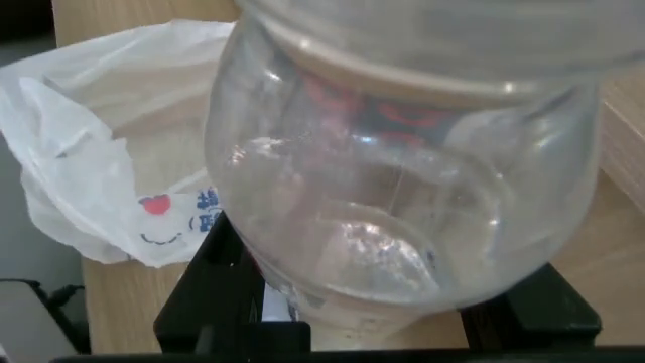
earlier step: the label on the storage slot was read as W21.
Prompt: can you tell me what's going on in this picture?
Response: a clear, rounded plastic container is right up close between the black gripper fingers, with a crumpled white bag printed with a red heart and blue characters lying behind it.

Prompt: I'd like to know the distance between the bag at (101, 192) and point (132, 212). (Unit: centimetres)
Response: About 2.9 cm apart.

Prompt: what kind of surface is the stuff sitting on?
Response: a light wood-look tabletop

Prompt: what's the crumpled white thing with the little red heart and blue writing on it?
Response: it looks like a thin white plastic bag.

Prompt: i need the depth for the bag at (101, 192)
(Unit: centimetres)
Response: Somewhere near 26.5 cm.

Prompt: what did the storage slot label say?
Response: the storage slot label said W21.

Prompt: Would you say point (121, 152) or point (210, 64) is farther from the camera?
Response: It would be point (210, 64).

